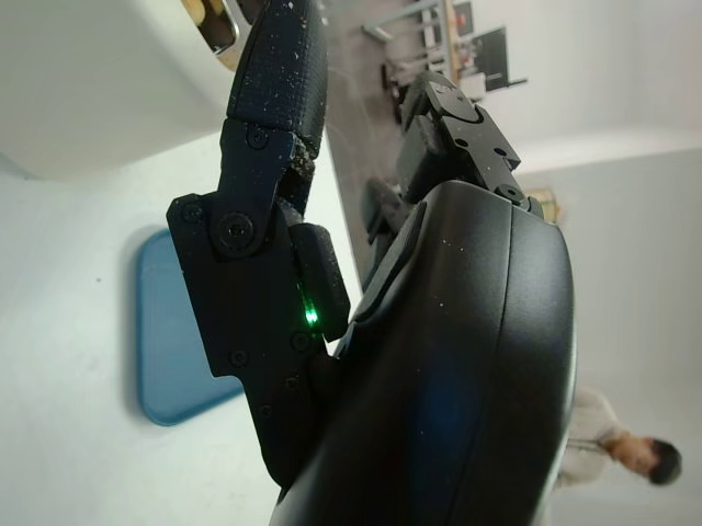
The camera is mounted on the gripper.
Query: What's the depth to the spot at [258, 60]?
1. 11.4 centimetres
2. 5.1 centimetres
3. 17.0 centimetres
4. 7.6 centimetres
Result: 4
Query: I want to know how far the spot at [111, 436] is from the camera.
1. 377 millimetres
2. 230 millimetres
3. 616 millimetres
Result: 2
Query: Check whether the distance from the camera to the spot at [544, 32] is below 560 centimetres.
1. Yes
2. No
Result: 1
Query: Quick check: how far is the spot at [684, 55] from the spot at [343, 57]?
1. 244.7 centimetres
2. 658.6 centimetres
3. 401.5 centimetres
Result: 1
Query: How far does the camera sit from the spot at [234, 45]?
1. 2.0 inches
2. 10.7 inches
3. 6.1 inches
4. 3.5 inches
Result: 3
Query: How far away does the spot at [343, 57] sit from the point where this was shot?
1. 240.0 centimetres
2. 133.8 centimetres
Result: 1
